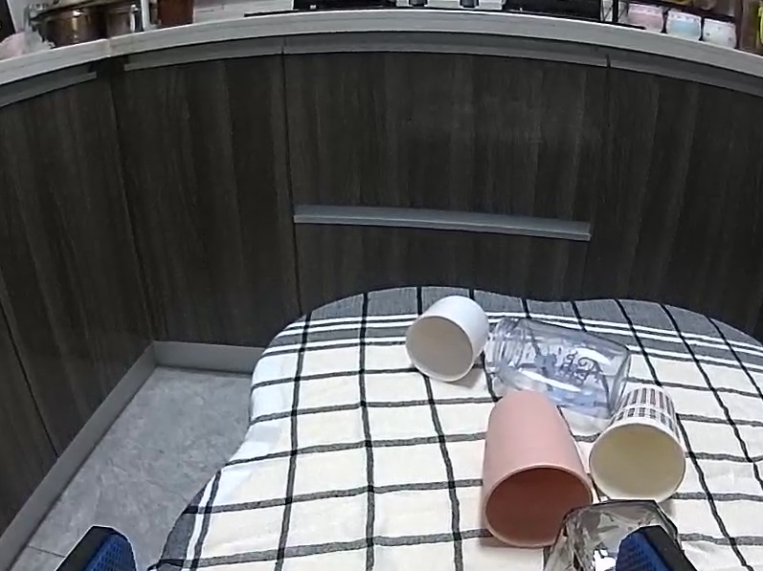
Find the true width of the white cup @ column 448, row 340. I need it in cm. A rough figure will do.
approximately 7 cm
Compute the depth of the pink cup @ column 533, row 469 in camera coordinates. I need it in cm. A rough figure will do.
approximately 35 cm
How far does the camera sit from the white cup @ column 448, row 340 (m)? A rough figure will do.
approximately 0.53 m
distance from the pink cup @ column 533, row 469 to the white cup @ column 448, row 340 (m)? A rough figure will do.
approximately 0.20 m
